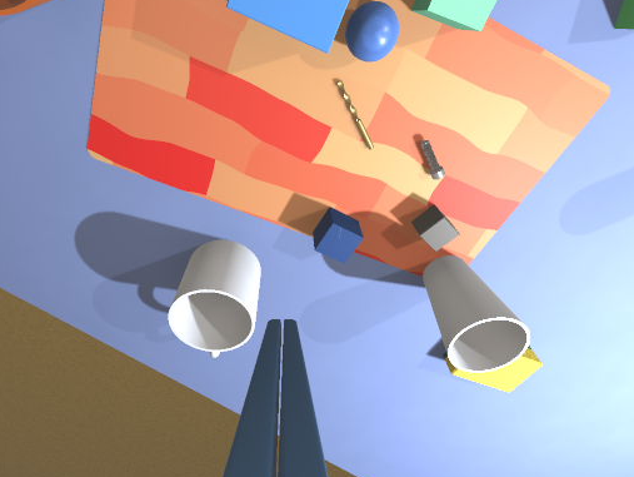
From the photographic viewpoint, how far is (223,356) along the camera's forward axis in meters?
0.484

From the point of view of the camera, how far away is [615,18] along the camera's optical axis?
0.997 ft

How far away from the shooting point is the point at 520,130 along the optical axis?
1.136 ft

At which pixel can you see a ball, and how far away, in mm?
[372, 31], 259 mm

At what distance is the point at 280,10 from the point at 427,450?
0.692 meters

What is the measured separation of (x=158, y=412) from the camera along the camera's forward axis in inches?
72.17

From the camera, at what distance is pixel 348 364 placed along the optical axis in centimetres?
50.8

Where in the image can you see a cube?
[337, 235]

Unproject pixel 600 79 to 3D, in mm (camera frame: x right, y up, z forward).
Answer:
(244, 137, 328)

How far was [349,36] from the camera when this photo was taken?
269 millimetres

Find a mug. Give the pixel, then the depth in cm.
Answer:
(216, 311), 40.3 cm

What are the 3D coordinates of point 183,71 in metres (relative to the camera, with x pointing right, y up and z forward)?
(-0.113, 0.140, 0.298)

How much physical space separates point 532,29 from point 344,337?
0.373 m

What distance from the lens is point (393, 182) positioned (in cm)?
36.4

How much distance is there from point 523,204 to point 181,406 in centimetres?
192.4

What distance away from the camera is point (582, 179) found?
0.378 m

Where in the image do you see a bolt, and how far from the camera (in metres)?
(432,160), 0.346 metres

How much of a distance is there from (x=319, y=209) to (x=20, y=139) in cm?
28.9
